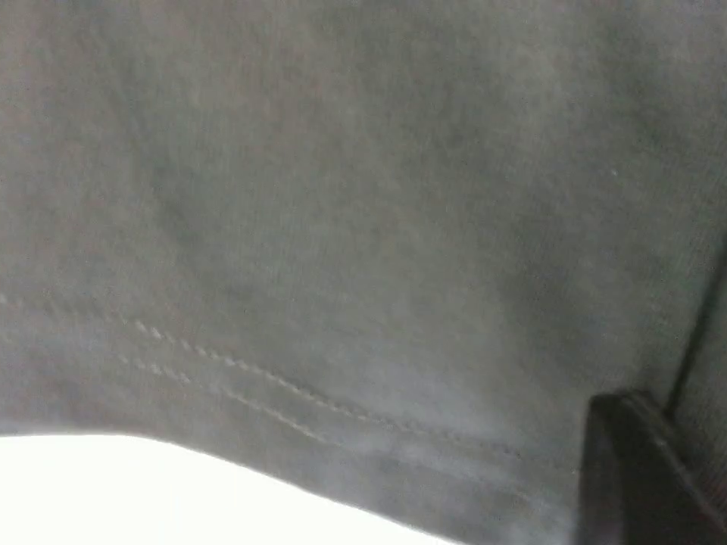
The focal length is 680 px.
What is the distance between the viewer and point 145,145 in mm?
113

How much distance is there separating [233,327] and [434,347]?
0.116 ft

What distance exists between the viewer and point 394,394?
119 mm

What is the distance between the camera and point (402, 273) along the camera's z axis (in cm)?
11.2

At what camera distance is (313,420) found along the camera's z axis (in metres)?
0.123

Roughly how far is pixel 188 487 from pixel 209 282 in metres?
0.049

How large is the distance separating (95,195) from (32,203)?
0.011 meters

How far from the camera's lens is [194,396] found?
127 mm

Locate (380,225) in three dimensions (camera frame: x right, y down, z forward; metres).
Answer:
(0.003, -0.008, 0.111)

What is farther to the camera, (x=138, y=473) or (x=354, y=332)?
(x=138, y=473)

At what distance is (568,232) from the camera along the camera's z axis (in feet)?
0.345

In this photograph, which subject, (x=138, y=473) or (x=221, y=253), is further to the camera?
(x=138, y=473)

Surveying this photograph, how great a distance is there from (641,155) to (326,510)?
0.091 meters

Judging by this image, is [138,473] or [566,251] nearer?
[566,251]

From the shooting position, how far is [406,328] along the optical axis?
115mm

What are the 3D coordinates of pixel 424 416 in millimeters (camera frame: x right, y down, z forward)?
(11, 26, 120)

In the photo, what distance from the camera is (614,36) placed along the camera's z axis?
0.094m
